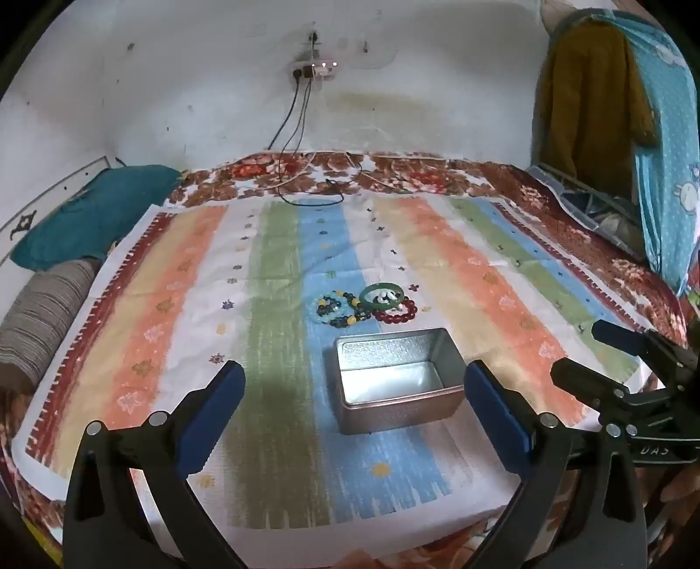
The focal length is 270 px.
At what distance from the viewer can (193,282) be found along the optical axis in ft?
1.495

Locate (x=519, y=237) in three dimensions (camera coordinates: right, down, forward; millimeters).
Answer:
(510, -158, 714)

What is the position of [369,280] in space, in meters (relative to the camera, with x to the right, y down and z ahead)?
(0.028, -0.015, 0.492)

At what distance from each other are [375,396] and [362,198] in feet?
2.077

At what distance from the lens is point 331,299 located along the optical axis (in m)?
0.448

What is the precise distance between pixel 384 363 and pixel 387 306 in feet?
0.399

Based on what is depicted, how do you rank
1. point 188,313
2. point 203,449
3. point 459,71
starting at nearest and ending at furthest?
point 203,449 → point 188,313 → point 459,71

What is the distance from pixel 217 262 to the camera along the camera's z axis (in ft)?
1.681

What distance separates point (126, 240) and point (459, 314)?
840 mm

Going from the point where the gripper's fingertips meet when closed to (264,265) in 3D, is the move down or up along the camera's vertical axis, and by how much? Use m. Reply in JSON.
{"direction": "up", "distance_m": 0.080}

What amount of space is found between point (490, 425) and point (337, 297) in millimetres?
385

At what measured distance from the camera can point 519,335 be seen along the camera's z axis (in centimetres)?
39.7

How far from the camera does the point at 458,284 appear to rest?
0.500m

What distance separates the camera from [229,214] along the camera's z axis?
689 mm

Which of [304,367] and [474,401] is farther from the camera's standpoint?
[304,367]

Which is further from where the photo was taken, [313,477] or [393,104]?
[393,104]

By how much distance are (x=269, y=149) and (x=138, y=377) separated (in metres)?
0.962

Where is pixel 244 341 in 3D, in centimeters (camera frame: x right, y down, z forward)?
(-15.9, 7.6, 36.0)

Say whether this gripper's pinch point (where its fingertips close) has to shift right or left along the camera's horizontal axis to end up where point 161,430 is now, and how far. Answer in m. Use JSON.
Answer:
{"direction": "left", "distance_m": 0.058}

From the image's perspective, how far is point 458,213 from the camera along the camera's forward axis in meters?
0.791

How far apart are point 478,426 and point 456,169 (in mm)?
1112

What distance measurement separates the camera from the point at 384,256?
0.553 meters

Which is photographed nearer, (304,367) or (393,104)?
(304,367)

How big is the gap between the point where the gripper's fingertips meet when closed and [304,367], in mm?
226

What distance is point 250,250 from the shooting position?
1.811ft

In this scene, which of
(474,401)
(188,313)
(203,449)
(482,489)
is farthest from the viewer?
(188,313)

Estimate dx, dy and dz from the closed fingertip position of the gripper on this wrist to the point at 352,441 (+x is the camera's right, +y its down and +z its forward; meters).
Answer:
(-0.002, 0.131, 0.129)
